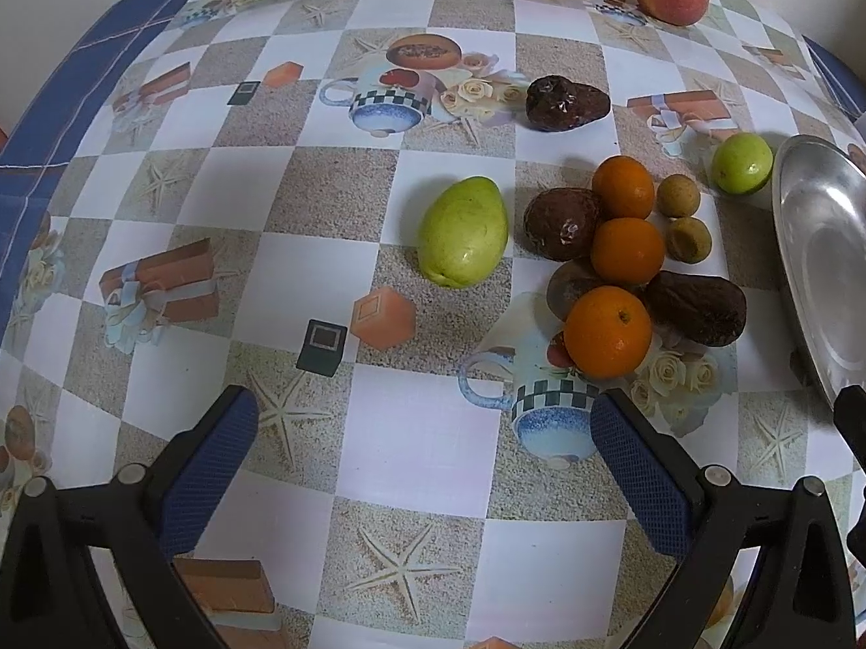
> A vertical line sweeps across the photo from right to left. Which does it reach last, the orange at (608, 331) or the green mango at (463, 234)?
the green mango
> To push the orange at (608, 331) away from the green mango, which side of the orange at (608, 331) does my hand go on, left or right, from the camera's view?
left
